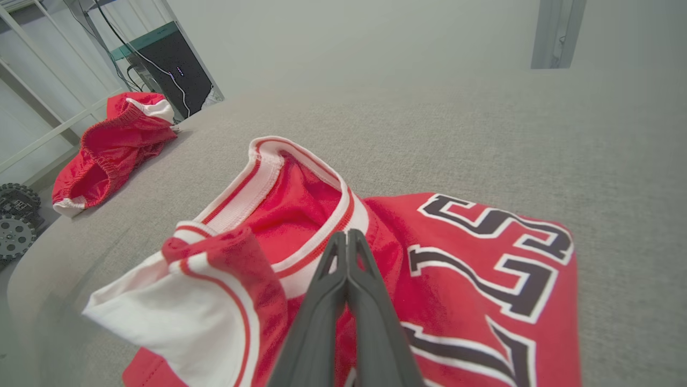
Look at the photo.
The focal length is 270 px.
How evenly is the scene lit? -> The lighting is fairly soft and even, without harsh shadows.
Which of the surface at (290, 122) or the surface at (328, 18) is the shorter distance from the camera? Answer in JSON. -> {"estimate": "surface at (290, 122)"}
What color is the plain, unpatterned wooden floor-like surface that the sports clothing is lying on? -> It's grey fabric, not wood.
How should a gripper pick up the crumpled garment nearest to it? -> Pinch a raised fold of the cloth gently and lift slowly so the fabric doesn't slip or snag.
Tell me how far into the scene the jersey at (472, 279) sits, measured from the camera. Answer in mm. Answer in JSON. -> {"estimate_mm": 99}
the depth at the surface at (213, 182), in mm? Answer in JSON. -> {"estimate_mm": 273}
